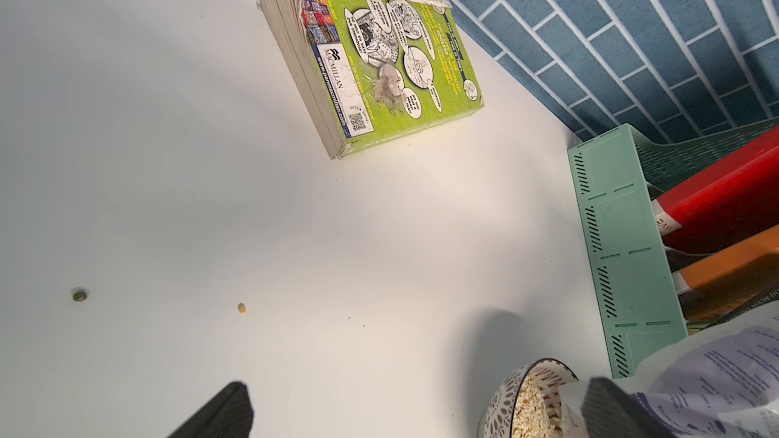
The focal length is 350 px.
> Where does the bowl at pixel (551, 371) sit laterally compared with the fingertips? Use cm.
10.5 centimeters right
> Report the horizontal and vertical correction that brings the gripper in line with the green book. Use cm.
3.8 centimeters left / 6.1 centimeters up
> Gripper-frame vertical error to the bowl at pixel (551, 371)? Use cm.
15.5 centimeters down
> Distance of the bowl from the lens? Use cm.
27.3 centimeters
